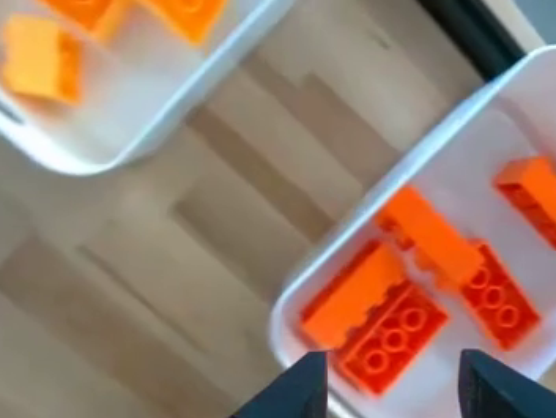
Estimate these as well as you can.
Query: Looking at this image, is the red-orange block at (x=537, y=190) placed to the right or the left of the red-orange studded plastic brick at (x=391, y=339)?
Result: right
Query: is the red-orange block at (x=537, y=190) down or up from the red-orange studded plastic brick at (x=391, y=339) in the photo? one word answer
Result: up
